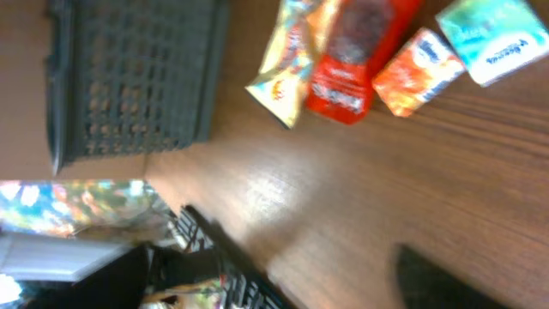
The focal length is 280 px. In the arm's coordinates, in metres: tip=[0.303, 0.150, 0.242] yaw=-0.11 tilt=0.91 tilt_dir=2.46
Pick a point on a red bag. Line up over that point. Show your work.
Red bag: pixel (372, 21)
Going straight down, the gripper lands at: (465, 192)
Gap right in the picture: about -0.079 m
Gap up in the picture: about 0.184 m
Picture right, in the arm's axes = (cos(yaw), sin(yaw)) = (cos(-0.11), sin(-0.11)) = (0.994, -0.110)
Picture up, in the arm's axes = (-sin(yaw), cos(yaw)) = (0.110, 0.994)
Move = gap right * picture right + gap up * picture up = -0.079 * (0.994, -0.110) + 0.184 * (0.110, 0.994) = (-0.058, 0.192) m
Goal = tip + move = (0.303, 0.150) + (-0.058, 0.192) = (0.245, 0.342) m
Distance to move = sqrt((-0.058)^2 + 0.192^2) = 0.201 m
Already lined up (within 0.02 m)? 0.201 >= 0.02, so no
